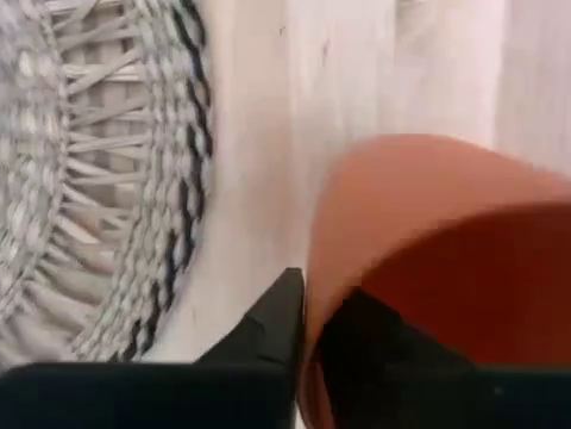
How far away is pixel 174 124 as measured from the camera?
0.536 ft

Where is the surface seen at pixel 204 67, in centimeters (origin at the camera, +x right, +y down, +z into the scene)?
(-3.4, -6.2, 16.1)

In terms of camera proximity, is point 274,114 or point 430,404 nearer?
point 430,404

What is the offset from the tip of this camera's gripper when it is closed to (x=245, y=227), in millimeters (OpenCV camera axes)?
(-24, -13, 68)

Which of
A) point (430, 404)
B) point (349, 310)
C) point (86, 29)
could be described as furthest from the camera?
point (86, 29)

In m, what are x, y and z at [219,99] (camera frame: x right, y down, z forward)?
(-0.029, -0.050, 0.167)

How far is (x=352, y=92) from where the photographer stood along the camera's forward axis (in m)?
0.168

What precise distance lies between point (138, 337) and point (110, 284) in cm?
3.0

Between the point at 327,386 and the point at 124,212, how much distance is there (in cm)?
12.3

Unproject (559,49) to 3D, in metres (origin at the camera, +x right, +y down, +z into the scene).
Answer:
(0.115, -0.069, 0.166)

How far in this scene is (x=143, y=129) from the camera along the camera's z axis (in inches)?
6.43

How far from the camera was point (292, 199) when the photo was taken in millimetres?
176

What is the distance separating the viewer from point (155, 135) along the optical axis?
164mm

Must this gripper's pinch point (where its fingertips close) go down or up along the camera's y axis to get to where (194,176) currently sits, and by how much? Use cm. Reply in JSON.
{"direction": "up", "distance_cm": 3.6}

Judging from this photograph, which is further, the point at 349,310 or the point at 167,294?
the point at 167,294

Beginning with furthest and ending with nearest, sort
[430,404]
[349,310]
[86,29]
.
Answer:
[86,29] > [349,310] > [430,404]

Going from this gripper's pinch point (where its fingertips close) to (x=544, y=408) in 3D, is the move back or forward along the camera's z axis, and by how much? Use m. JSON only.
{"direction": "back", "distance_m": 0.074}

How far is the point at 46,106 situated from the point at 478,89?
0.186 metres

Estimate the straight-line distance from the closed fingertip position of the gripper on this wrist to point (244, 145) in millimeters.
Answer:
82

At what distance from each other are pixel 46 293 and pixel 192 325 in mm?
70

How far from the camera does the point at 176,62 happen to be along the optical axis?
15.9 cm

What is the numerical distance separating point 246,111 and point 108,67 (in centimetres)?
6.1

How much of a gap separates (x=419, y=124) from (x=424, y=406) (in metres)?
0.146

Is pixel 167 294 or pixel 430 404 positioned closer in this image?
pixel 430 404

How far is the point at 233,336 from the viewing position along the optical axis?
0.064 meters

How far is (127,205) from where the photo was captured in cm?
16.9

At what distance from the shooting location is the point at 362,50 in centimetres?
16.5
